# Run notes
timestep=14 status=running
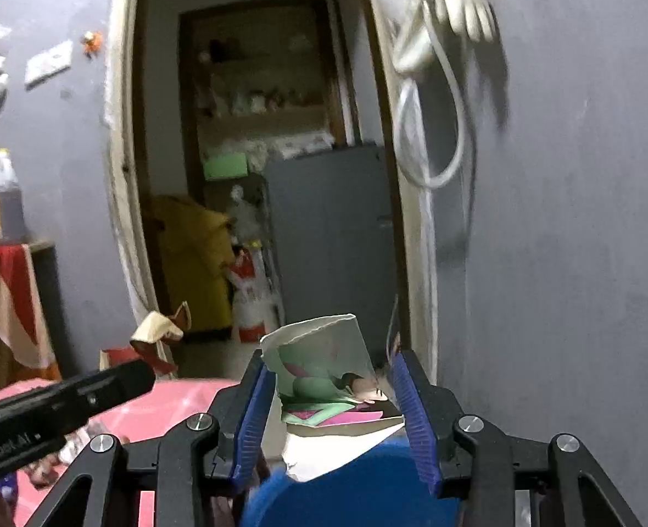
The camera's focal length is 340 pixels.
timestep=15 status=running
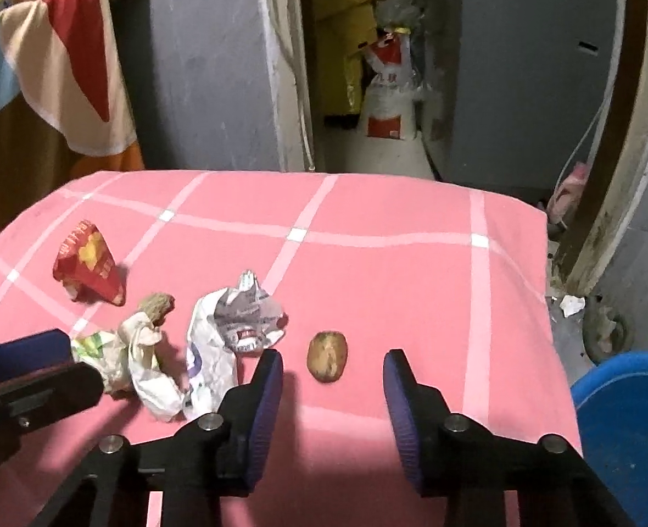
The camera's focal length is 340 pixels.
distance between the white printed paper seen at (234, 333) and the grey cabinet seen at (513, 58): 935 mm.
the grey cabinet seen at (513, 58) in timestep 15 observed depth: 658 mm.
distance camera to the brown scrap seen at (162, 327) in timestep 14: 162 mm.
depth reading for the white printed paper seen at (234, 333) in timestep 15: 135 mm.
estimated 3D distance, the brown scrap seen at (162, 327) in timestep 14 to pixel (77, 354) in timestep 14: 856 mm.
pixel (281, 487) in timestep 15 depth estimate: 100 mm.
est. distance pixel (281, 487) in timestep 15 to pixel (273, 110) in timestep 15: 582 mm.
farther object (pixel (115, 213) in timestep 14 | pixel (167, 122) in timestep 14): Pixel (167, 122) in timestep 14.
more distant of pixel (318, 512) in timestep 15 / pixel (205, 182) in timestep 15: Pixel (205, 182) in timestep 15.
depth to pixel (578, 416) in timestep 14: 423 mm.
